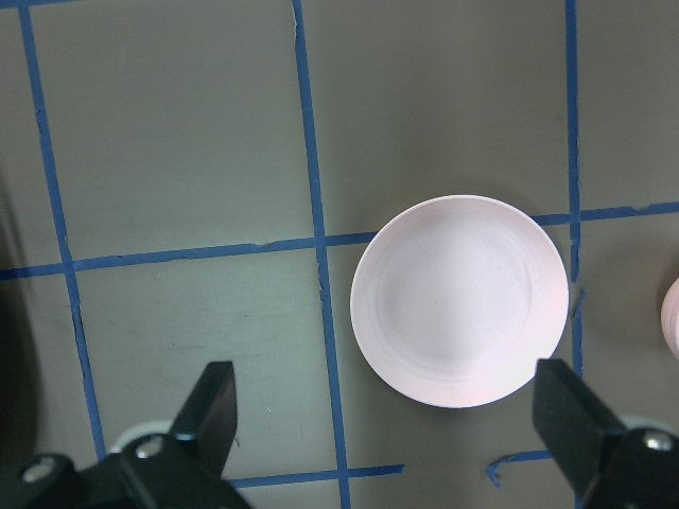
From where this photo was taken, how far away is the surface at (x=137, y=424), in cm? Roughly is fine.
49
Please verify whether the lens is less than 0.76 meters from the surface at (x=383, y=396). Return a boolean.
True
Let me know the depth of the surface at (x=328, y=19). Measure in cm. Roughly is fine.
43
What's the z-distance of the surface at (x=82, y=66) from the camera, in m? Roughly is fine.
0.44
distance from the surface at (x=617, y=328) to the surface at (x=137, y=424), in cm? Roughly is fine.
48
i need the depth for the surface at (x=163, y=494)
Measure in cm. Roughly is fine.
8
